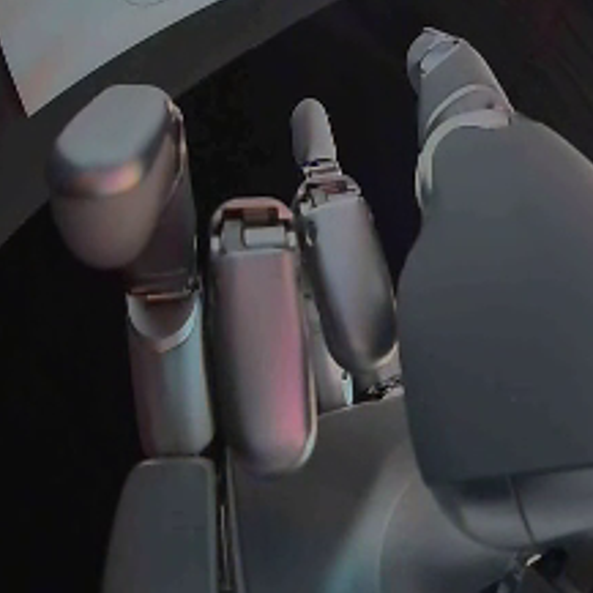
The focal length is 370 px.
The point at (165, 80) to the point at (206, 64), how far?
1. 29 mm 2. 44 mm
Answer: 2
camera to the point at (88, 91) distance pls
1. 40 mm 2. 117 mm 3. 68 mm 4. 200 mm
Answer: 4
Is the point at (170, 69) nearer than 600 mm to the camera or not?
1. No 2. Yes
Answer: 2
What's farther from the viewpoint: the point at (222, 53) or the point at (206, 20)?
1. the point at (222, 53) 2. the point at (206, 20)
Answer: 1
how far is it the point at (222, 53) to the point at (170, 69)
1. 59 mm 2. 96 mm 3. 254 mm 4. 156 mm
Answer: 1
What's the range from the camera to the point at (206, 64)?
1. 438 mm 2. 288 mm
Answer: 2
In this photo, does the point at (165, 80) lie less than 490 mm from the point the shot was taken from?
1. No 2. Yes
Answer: 2
